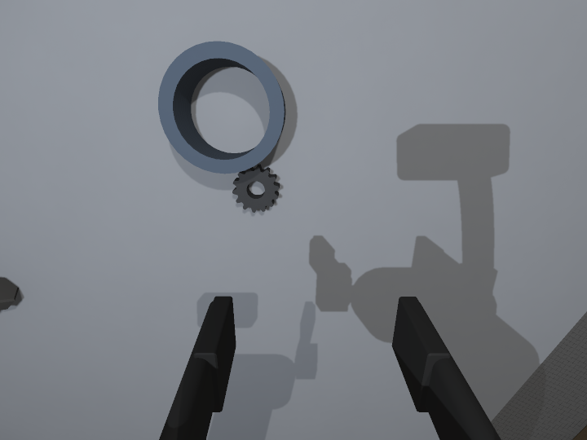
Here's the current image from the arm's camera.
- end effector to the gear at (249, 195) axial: 0.190 metres
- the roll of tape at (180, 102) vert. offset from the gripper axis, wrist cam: up by 0.079 metres
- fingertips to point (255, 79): 0.237 metres
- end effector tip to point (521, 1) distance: 0.324 metres
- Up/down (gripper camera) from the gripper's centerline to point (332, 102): up
